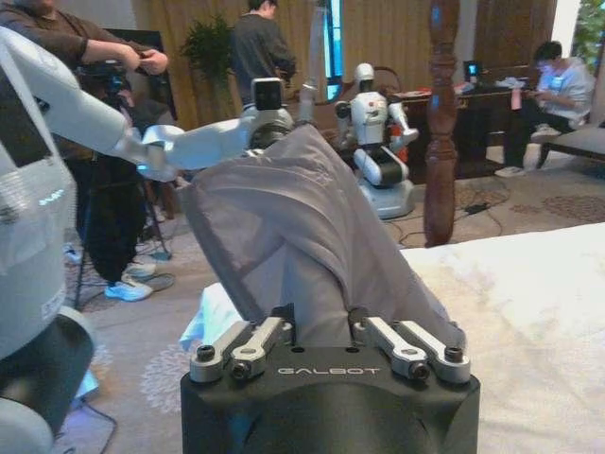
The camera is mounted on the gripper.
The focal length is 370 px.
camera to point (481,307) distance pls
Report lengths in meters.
0.73 m
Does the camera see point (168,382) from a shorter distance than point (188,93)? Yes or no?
Yes
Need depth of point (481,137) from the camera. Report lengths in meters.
3.57 m
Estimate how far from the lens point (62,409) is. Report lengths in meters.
0.45 m
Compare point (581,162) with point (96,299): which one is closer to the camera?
Point (96,299)
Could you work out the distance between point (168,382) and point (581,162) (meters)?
4.36 m
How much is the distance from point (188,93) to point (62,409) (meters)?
4.65 m
